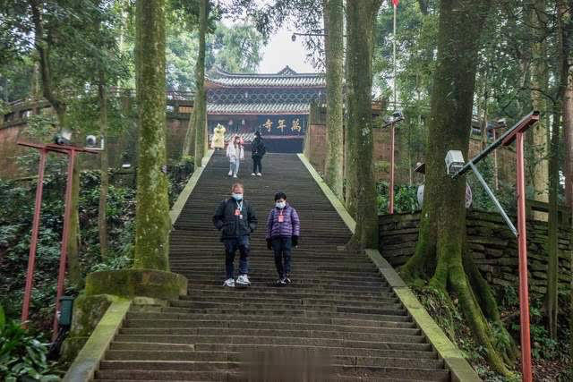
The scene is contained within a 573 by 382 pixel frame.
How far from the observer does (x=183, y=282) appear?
823cm

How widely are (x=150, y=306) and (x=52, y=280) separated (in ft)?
17.3

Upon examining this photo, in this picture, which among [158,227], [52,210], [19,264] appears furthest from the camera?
[52,210]

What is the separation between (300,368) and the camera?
19.9ft

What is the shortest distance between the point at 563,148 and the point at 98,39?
9.96m

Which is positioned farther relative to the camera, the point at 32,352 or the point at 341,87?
the point at 341,87

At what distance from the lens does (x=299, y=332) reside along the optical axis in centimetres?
712

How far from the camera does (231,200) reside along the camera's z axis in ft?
28.8

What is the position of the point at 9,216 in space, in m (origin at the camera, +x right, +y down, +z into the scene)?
(-6.47, 0.61, 15.03)

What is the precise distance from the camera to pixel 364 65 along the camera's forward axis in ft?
37.4

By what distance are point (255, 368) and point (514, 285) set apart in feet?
19.5

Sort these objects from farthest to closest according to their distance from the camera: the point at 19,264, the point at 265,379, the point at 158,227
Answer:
the point at 19,264 > the point at 158,227 > the point at 265,379

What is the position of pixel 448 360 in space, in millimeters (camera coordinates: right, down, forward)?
(1624, 1710, 6473)

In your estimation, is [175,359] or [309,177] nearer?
[175,359]

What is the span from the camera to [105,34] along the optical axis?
11906 mm

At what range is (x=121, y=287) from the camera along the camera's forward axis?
25.1ft

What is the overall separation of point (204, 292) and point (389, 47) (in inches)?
838

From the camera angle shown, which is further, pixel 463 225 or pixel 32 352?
pixel 463 225

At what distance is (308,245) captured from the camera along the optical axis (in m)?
11.3

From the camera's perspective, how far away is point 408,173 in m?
21.1

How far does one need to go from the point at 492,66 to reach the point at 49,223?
1031 cm

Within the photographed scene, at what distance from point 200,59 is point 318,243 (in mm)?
9325

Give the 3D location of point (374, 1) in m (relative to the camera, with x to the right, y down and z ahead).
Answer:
(1.70, -3.67, 12.44)
